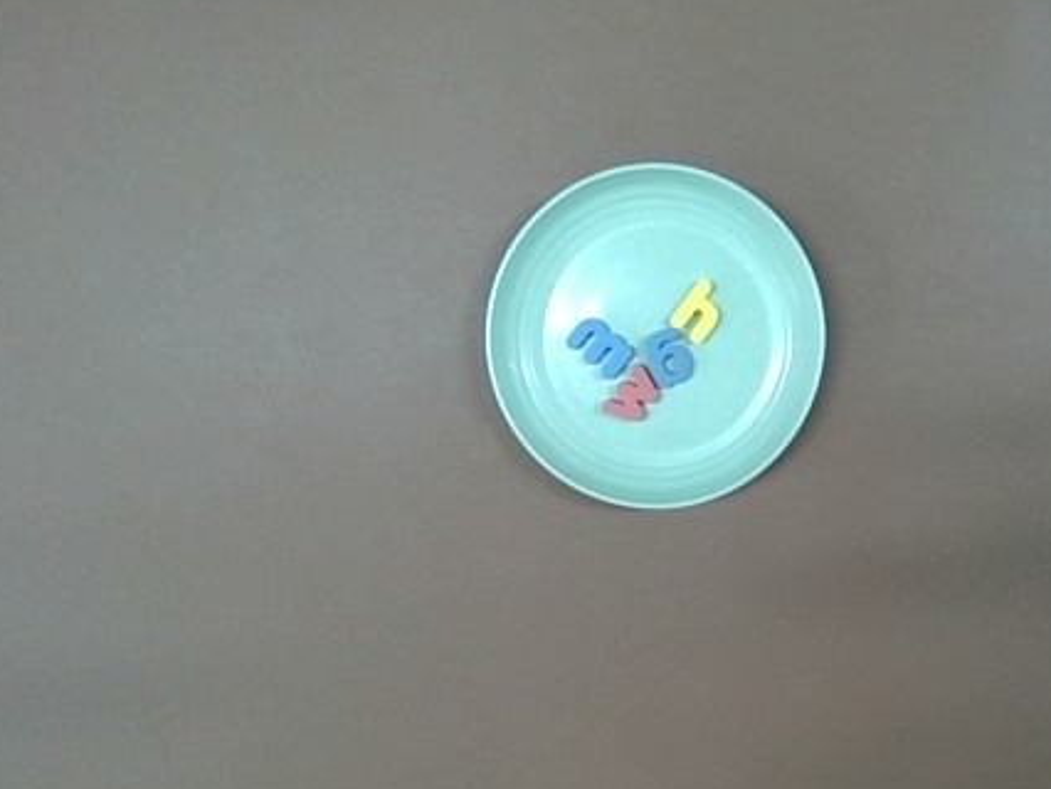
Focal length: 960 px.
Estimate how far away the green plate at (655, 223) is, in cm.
55.8
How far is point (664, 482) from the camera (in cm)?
59.1
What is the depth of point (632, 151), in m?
0.564
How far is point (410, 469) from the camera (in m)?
0.605
